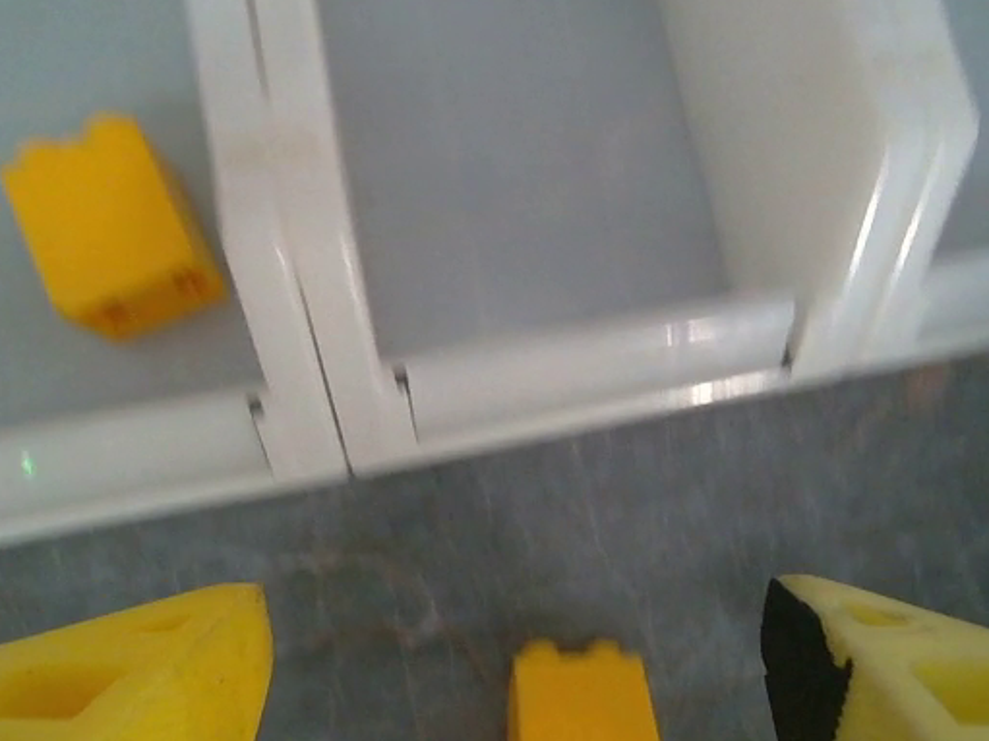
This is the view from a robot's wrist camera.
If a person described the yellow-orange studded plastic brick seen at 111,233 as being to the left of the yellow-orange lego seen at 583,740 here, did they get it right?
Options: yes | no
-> yes
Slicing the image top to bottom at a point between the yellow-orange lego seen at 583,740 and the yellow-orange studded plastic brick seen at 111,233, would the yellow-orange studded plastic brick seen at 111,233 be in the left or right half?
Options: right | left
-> left
